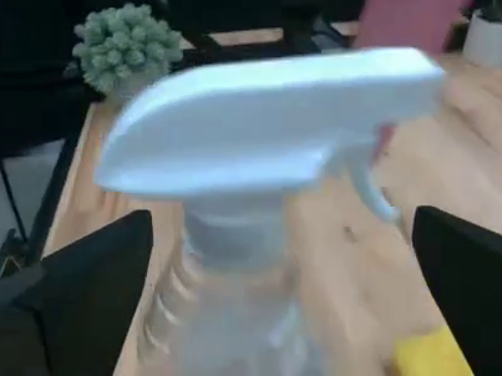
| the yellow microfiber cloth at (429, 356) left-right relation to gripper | right |
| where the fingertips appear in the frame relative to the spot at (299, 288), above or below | above |
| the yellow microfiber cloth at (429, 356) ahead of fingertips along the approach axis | 122 mm |
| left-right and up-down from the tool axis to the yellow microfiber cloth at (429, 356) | 122 mm to the right / 180 mm down |
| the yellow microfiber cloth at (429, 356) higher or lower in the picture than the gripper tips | lower |
